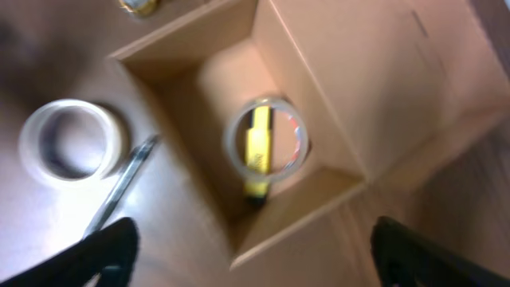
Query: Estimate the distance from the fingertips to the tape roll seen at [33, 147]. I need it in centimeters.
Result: 29.2
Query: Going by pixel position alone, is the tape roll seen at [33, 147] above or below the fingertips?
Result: above
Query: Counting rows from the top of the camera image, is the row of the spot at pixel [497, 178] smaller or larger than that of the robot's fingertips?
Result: smaller
